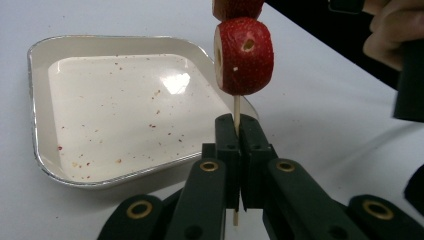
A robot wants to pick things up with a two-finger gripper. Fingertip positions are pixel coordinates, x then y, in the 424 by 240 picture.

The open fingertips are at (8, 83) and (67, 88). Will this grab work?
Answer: Yes

